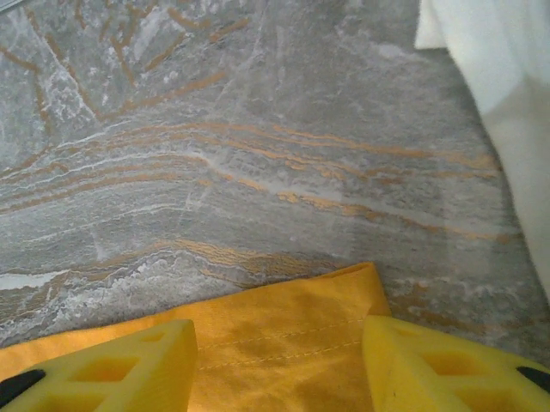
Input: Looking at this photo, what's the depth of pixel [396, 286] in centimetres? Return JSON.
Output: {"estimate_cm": 9.3}
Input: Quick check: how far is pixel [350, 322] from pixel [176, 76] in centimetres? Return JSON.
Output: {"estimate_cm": 9.6}
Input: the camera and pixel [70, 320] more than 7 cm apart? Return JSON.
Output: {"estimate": true}
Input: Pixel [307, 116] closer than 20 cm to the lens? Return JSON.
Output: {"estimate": true}
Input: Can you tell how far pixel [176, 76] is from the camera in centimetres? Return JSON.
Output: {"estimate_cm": 11.2}
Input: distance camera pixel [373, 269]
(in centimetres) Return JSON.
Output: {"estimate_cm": 9.4}
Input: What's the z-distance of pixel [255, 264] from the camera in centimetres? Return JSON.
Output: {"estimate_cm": 10.6}
